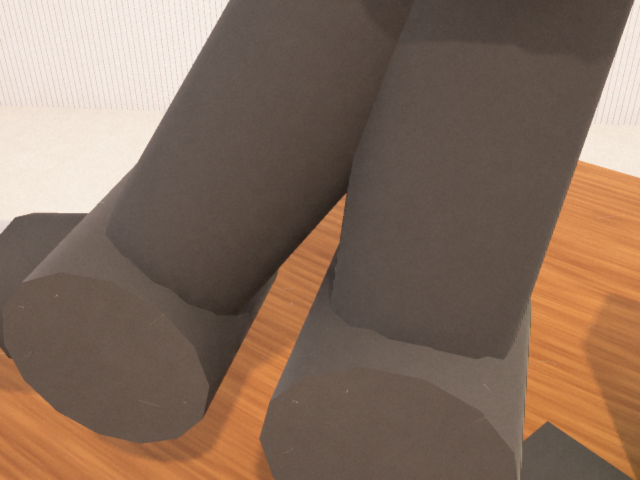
Depth comparison of the spot at (540, 85) and the spot at (177, 424): the farther is the spot at (177, 424).
The camera's distance to the spot at (182, 22) comes out to 103.3 inches.
From where the picture was taken, the spot at (275, 166) is about 10.6 inches away.
As for the spot at (396, 195) and the spot at (65, 8), the farther away is the spot at (65, 8).
Looking through the camera, the spot at (372, 67) is about 9.3 inches away.
